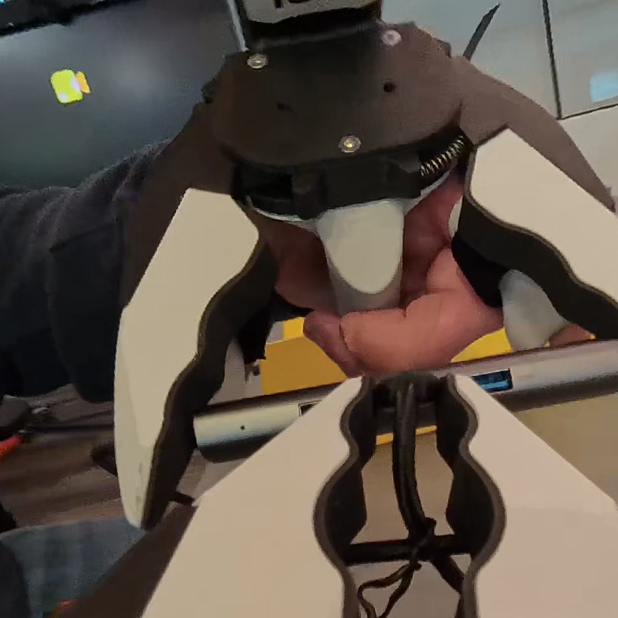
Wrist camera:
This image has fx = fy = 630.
Question: Is it pixel (46, 584) or pixel (461, 111) that's farther from the camera?
Answer: pixel (46, 584)

Question: How far back from the lens is pixel (80, 553)? Use m. Number only.
Answer: 0.450

Question: Tell me the distance between pixel (46, 584) and pixel (325, 522). Use m. Number only.
Answer: 0.397

Question: What distance is there between pixel (95, 417) and pixel (461, 111)? Use m. Number only.
Answer: 3.478

Question: Does the gap between the lens and pixel (437, 279) exceed 0.4 m? Answer yes or no.
Answer: No

Question: Measure the straight-line distance from pixel (45, 435) to pixel (80, 553). Use m. Number only.
Answer: 3.173

